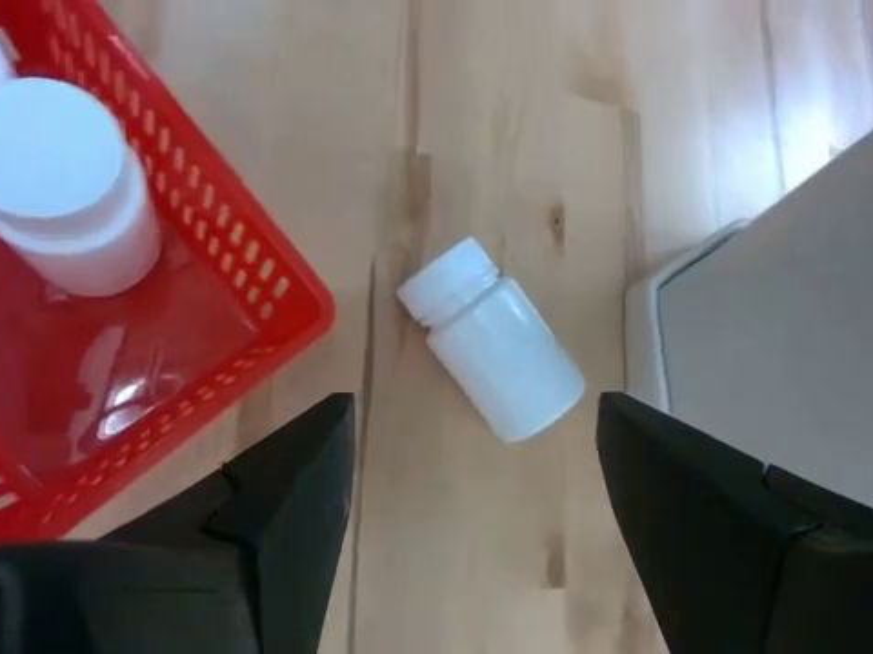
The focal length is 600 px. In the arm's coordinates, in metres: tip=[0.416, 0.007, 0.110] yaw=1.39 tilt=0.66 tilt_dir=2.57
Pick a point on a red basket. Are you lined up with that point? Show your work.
Red basket: at (35, 389)
Spot straight below the gripper: (373, 447)
Offset right in the image ≈ -0.111 m
Offset up in the image ≈ 0.016 m
Image right, in the arm's axes = (cos(yaw), sin(yaw)) = (cos(1.39), sin(1.39)) = (0.180, 0.984)
Image up, in the arm's axes = (-sin(yaw), cos(yaw)) = (-0.984, 0.180)
Move = offset right * image right + offset up * image up = -0.111 * (0.180, 0.984) + 0.016 * (-0.984, 0.180) = (-0.036, -0.106) m
Goal = tip + move = (0.416, 0.007) + (-0.036, -0.106) = (0.380, -0.099) m
Length of the move = sqrt((-0.036)^2 + (-0.106)^2) = 0.112 m
Lined up (within 0.02 m)? 0.112 >= 0.02, so no
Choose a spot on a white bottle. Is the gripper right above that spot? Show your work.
White bottle: at (497, 347)
Spot straight below the gripper: (373, 447)
Offset right in the image ≈ 0.036 m
Offset up in the image ≈ 0.033 m
Image right, in the arm's axes = (cos(yaw), sin(yaw)) = (cos(1.39), sin(1.39)) = (0.180, 0.984)
Image up, in the arm's axes = (-sin(yaw), cos(yaw)) = (-0.984, 0.180)
Move = offset right * image right + offset up * image up = 0.036 * (0.180, 0.984) + 0.033 * (-0.984, 0.180) = (-0.026, 0.041) m
Goal = tip + move = (0.416, 0.007) + (-0.026, 0.041) = (0.390, 0.048) m
Length of the move = sqrt((-0.026)^2 + 0.041^2) = 0.049 m
Lined up (within 0.02 m)? 0.049 >= 0.02, so no
